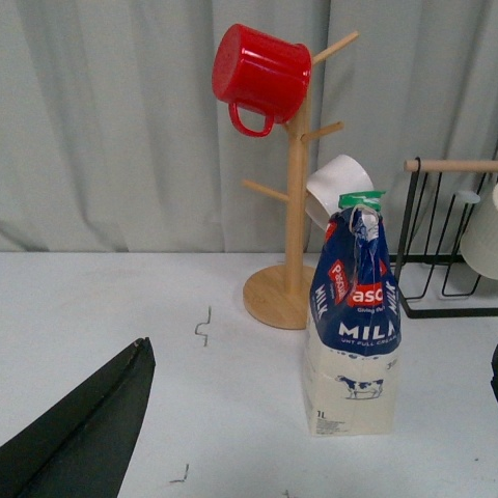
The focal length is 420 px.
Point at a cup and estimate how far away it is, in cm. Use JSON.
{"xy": [260, 75], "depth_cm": 35.8}
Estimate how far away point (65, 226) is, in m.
0.592
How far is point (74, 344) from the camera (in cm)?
46.6
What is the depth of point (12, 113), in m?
0.483
